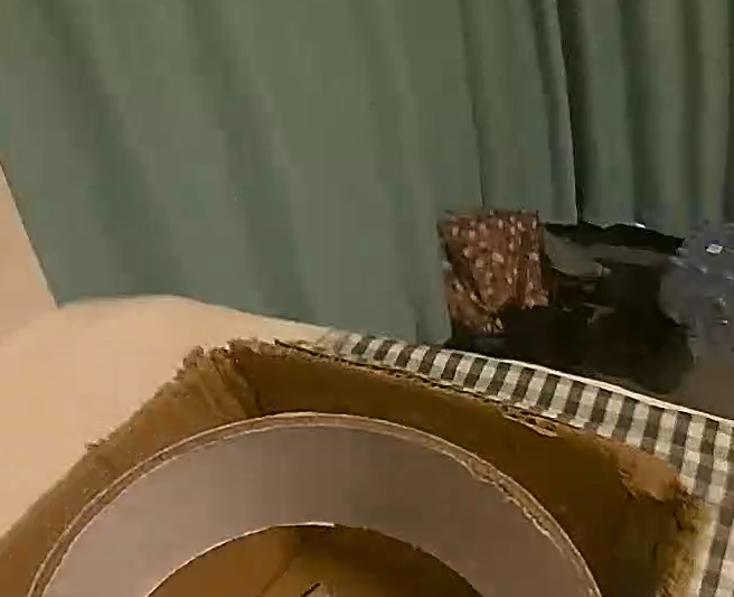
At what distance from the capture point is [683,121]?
1.723m

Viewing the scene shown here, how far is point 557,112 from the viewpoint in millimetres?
1848

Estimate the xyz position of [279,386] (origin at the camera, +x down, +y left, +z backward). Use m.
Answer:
(0.039, 0.039, -0.303)

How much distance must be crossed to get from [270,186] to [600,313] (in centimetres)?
82.4

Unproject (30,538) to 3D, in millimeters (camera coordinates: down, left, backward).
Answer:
(85, 128, -228)

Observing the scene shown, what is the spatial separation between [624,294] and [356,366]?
56.11 inches

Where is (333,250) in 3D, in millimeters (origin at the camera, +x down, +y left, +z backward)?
(-79, 52, -1123)

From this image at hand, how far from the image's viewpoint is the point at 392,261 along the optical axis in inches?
50.73

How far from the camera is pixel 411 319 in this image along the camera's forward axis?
1.367 metres

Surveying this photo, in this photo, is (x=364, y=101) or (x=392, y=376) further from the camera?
(x=364, y=101)

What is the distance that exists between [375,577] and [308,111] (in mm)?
829

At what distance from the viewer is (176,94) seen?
2.754 feet

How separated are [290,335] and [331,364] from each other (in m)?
0.301

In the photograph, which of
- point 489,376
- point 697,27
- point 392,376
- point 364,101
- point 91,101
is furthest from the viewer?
point 697,27

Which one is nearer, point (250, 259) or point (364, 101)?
point (250, 259)

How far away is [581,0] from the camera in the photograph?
1.699 m

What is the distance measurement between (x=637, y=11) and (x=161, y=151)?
139.6 cm

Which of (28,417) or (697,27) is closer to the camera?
(28,417)

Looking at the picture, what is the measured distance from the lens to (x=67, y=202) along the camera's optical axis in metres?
0.755

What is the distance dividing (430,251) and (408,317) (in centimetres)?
14.0

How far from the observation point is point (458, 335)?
1483mm

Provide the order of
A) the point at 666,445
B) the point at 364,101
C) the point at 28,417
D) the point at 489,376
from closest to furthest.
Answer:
1. the point at 666,445
2. the point at 489,376
3. the point at 28,417
4. the point at 364,101

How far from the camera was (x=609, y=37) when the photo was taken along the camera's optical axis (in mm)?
1723
